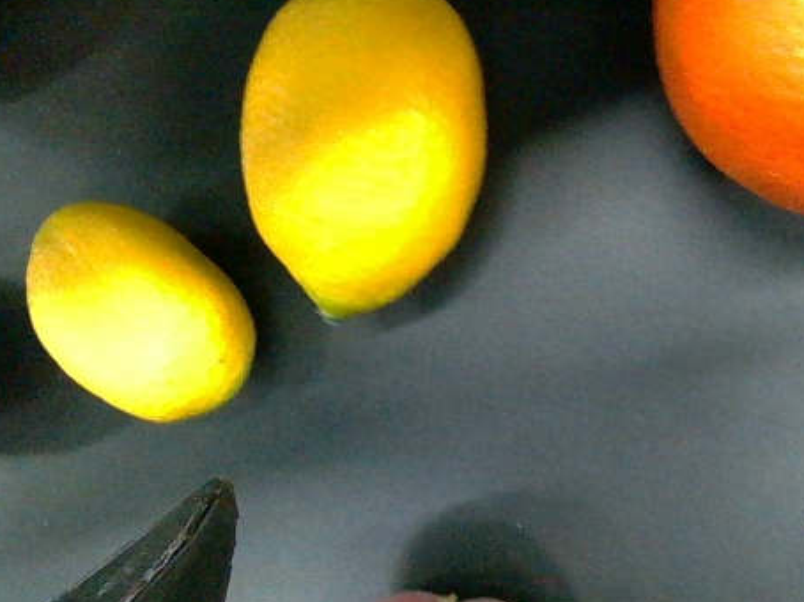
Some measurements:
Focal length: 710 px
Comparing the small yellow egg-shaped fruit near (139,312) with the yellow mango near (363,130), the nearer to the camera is the yellow mango.
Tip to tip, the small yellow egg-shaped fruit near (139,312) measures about 7.8cm.
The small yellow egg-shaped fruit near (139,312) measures 5.3cm across.
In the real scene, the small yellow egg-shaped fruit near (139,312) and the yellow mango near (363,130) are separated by 8.9cm, point to point.
